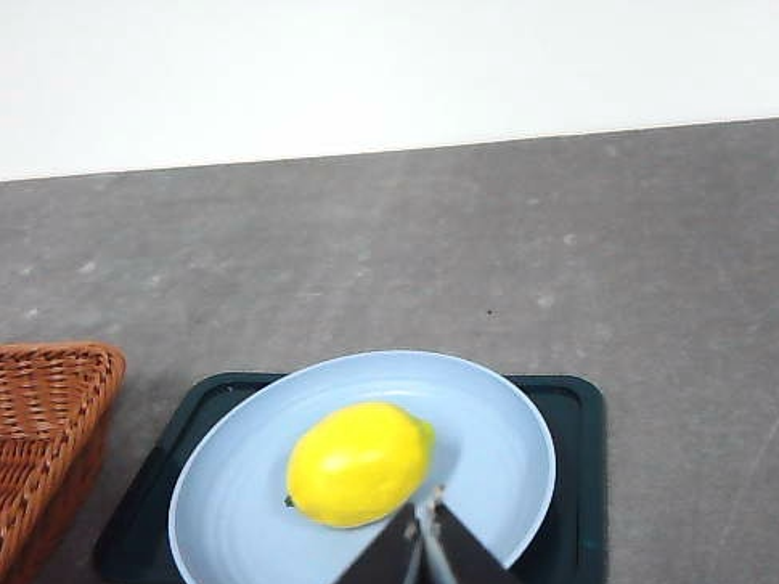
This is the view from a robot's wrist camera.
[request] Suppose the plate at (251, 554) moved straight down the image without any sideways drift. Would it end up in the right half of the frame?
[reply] No.
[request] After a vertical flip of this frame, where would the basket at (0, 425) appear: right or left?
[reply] Left.
